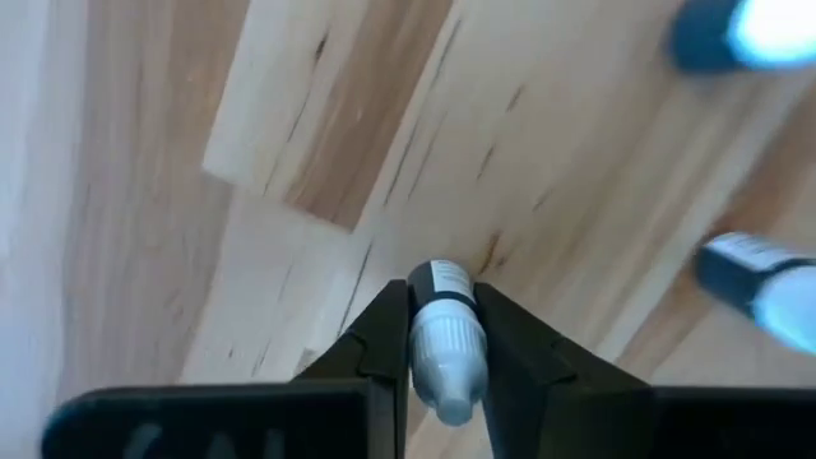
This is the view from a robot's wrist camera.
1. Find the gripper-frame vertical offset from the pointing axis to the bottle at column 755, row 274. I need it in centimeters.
Up 1.3 cm.
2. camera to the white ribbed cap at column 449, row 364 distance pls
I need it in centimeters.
7.8 cm.
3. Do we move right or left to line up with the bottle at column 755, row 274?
Right.
